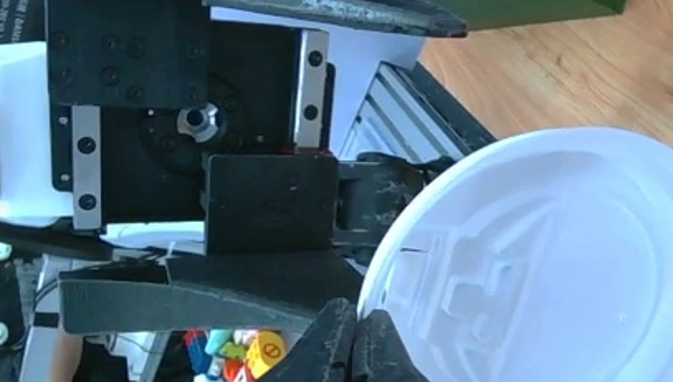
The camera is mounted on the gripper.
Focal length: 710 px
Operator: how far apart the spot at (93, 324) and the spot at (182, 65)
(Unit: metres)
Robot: Roughly 0.091 m.
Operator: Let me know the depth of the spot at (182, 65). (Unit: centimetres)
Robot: Estimated at 23.9 cm.
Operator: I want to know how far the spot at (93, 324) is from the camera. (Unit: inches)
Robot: Depth: 9.5 in.
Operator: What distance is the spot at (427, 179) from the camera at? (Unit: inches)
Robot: Roughly 24.7 in from the viewpoint.
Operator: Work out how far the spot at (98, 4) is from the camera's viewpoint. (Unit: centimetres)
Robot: About 22.6 cm.
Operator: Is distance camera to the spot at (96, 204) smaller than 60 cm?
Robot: yes
